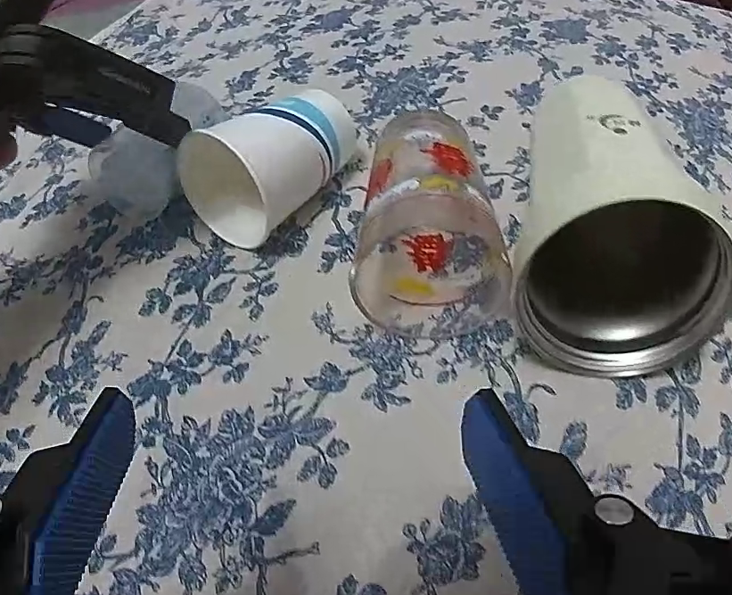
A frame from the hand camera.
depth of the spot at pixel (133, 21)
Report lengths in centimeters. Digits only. 60.2
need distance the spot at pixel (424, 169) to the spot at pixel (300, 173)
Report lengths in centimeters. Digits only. 7.6
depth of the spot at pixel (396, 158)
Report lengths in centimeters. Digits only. 24.3
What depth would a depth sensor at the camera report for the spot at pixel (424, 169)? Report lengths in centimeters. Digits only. 22.8
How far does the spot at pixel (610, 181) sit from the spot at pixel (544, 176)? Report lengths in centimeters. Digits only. 3.8
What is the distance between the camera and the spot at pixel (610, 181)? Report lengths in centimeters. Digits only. 17.2
